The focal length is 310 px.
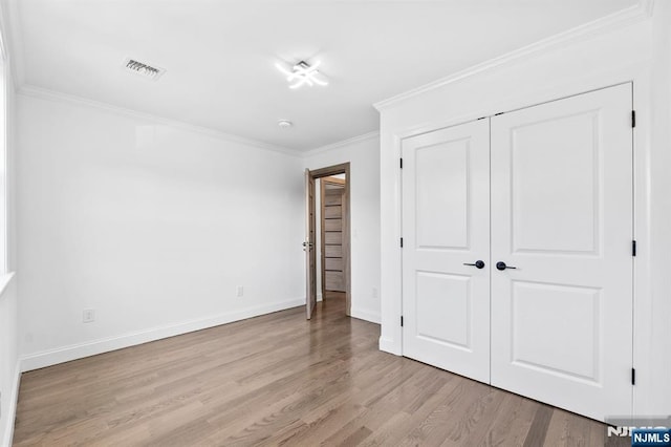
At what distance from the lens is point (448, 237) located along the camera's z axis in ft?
8.66

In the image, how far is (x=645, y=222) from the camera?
1795 mm

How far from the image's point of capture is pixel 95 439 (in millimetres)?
1807

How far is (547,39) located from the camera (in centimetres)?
209

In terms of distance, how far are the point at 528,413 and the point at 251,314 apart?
3.31 meters

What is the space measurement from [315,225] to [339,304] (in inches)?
52.6

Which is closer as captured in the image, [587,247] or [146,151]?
[587,247]

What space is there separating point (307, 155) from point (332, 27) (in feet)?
10.1

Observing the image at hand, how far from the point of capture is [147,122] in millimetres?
3408

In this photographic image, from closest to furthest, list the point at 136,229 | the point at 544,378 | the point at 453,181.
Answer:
1. the point at 544,378
2. the point at 453,181
3. the point at 136,229

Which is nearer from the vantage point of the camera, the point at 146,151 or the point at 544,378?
the point at 544,378

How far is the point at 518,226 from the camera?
7.43 feet

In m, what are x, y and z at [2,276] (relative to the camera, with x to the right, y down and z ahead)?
(-1.93, 0.31, 1.81)

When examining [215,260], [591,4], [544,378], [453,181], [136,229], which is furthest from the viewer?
[215,260]

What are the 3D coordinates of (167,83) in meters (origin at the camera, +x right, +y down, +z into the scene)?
(-1.45, -1.21, 2.68)

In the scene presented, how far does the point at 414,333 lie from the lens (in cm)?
286

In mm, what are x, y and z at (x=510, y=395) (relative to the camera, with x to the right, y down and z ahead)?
(1258, 1236, 2244)

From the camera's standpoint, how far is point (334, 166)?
14.8 feet

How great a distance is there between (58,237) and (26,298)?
555 millimetres

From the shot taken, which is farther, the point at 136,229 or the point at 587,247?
the point at 136,229

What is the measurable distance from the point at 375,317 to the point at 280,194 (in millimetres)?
2259

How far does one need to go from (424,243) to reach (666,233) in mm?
1519

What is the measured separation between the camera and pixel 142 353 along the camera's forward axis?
3.07 meters
